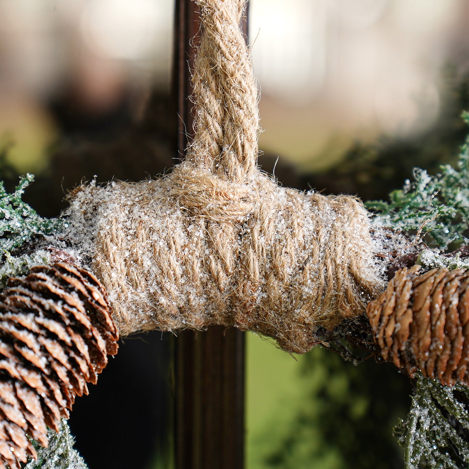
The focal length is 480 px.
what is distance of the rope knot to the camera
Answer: 4.6in.
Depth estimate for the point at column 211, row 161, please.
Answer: 4.7in.
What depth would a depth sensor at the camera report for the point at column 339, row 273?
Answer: 4.7in.
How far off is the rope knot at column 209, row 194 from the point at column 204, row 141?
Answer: 0.5in.
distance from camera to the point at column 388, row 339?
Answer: 4.1in.
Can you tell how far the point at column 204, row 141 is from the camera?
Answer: 4.7in.
